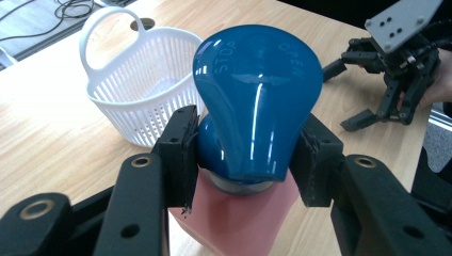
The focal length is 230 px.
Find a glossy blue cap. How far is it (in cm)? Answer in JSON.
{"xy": [258, 75], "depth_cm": 7.3}
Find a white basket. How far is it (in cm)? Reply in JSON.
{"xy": [142, 86], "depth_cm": 31.5}
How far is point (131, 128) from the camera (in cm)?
25.9
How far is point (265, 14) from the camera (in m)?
0.493
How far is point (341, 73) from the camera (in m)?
0.388
